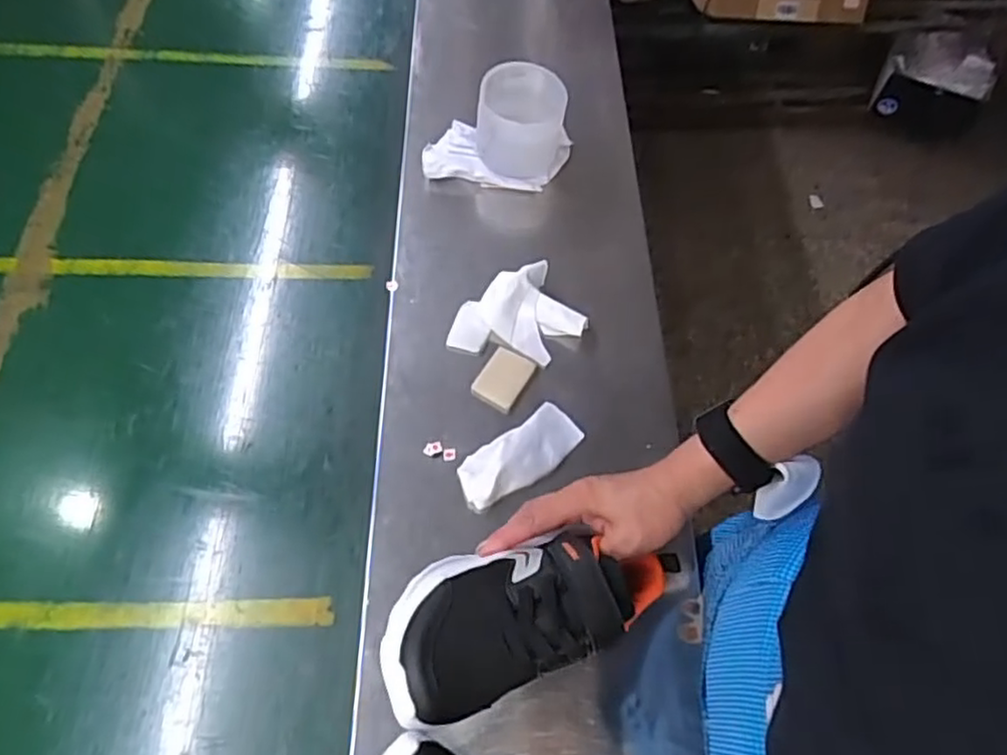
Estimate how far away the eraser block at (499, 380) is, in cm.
64.4
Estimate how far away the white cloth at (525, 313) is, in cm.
66.7
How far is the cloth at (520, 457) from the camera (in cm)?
60.2
